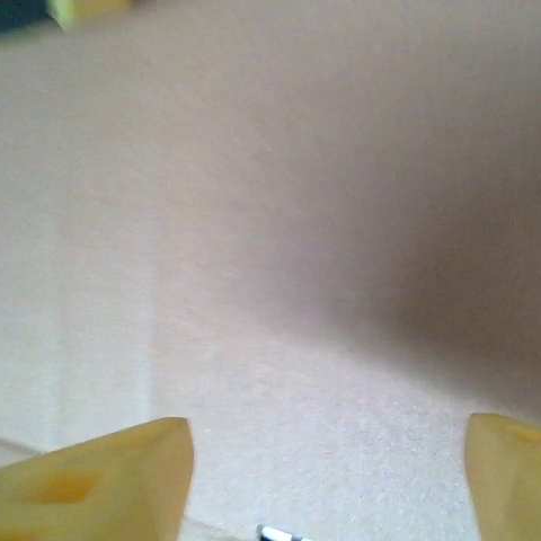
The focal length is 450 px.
Q1. Give the sideways, vertical and forward/back distances from the fingertips to the cardboard located at (330,225).
A1. 0.2 centimetres right, 2.3 centimetres up and 6.6 centimetres forward, relative to the hand.

